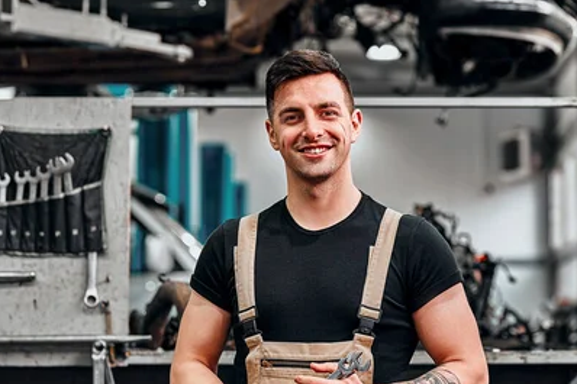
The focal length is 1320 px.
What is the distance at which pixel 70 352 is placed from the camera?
3.80m

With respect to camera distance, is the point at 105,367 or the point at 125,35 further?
the point at 125,35

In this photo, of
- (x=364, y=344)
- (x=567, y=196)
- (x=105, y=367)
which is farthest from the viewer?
(x=567, y=196)

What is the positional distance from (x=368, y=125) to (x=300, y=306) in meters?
18.1

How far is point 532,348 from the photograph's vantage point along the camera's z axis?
4384mm

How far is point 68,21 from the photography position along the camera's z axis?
5.14 meters

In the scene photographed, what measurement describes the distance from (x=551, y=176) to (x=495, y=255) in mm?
1507

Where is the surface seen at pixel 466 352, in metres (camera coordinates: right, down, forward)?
(0.33, 0.30, 2.42)

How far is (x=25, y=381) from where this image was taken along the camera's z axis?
4.14 m

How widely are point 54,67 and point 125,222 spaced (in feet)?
9.15

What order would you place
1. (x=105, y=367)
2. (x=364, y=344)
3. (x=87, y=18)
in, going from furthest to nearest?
(x=87, y=18)
(x=105, y=367)
(x=364, y=344)

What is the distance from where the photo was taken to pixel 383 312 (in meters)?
2.37

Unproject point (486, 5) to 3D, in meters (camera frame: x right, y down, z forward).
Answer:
(0.79, -0.75, 5.29)

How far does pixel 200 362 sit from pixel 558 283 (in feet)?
57.3

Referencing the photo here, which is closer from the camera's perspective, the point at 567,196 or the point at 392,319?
the point at 392,319

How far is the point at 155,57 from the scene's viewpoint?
6255 millimetres

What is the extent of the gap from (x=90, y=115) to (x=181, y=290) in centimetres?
61

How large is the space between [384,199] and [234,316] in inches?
700

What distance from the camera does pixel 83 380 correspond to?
412 centimetres

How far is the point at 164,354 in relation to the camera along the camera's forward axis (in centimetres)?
380

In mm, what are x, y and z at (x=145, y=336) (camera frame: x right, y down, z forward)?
(-403, 409, 3710)

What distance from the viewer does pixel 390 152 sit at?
2024cm

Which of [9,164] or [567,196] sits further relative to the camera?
[567,196]
